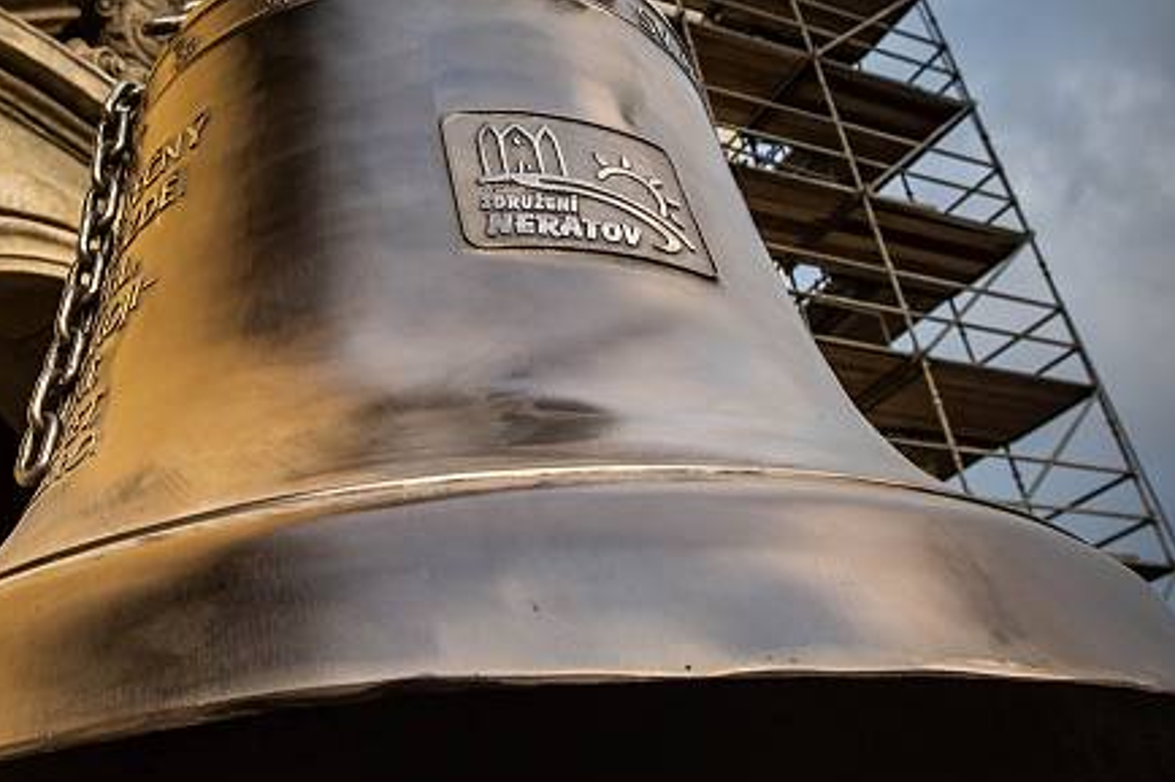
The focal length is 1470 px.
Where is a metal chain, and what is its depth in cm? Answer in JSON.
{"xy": [79, 282], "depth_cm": 124.7}
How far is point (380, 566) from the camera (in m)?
0.67
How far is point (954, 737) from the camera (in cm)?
109.4
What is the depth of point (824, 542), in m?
0.69
